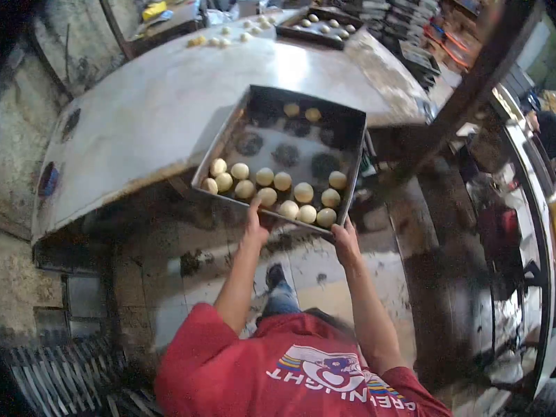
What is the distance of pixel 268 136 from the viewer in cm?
66.8

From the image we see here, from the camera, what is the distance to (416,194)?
4.447 ft

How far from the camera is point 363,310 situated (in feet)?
1.263

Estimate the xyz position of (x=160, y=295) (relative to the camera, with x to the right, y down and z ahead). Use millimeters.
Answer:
(-954, 677, 1416)

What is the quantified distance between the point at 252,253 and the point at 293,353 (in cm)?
26.0

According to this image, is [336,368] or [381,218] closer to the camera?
[336,368]

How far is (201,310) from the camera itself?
1.074 ft

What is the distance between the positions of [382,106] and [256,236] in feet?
2.206

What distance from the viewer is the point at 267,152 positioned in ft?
2.141

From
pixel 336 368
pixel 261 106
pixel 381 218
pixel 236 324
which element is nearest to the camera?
pixel 336 368

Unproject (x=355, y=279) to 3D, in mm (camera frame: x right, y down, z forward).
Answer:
(165, 155, 424)

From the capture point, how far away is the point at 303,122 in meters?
0.654

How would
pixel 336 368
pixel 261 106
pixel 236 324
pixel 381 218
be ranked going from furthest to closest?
1. pixel 381 218
2. pixel 261 106
3. pixel 236 324
4. pixel 336 368

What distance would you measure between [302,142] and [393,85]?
1.803 ft

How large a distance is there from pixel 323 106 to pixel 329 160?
0.619ft

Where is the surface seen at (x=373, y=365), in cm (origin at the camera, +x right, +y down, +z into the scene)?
(18.6, 31.6, 31.2)

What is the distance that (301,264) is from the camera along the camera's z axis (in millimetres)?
1415

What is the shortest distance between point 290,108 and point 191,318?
0.652m

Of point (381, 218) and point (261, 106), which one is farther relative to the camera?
point (381, 218)

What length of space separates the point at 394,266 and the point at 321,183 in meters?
1.136

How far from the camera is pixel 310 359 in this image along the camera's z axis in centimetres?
25.7

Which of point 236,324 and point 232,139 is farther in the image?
point 232,139

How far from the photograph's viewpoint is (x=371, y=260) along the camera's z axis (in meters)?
1.377
